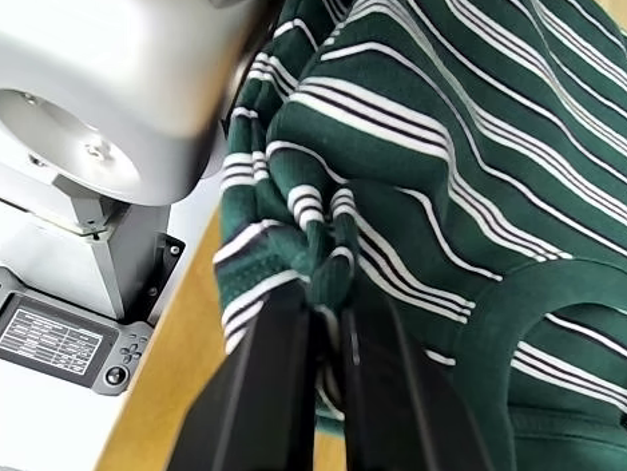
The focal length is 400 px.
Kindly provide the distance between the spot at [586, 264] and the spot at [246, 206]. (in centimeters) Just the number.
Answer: 14.1
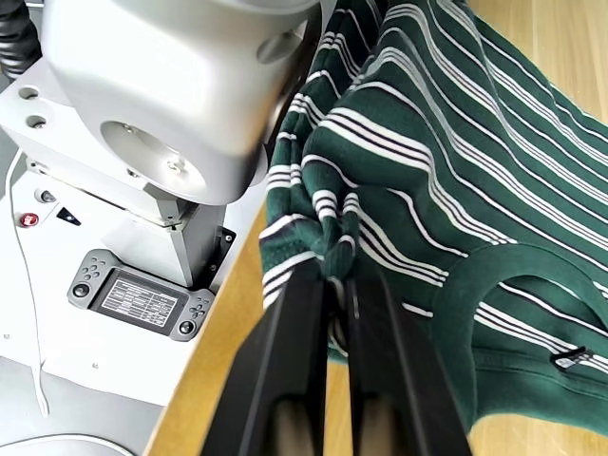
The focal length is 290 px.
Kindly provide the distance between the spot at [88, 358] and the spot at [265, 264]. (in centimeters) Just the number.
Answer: 81.8
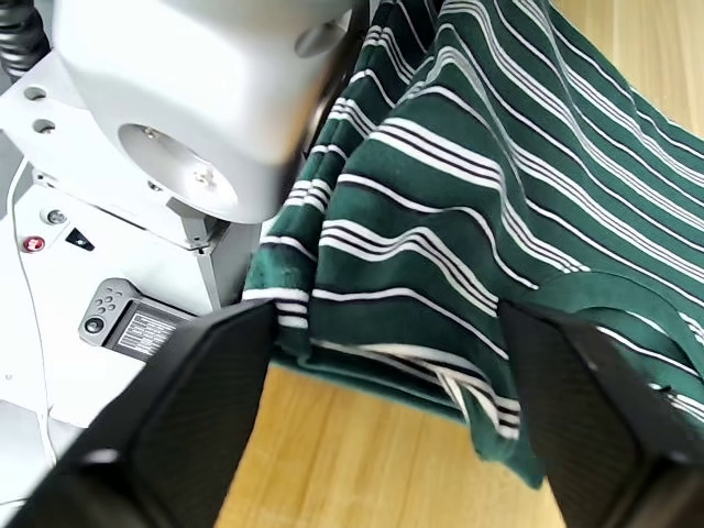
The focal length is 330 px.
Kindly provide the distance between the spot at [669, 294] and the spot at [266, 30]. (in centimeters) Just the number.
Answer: 25.6
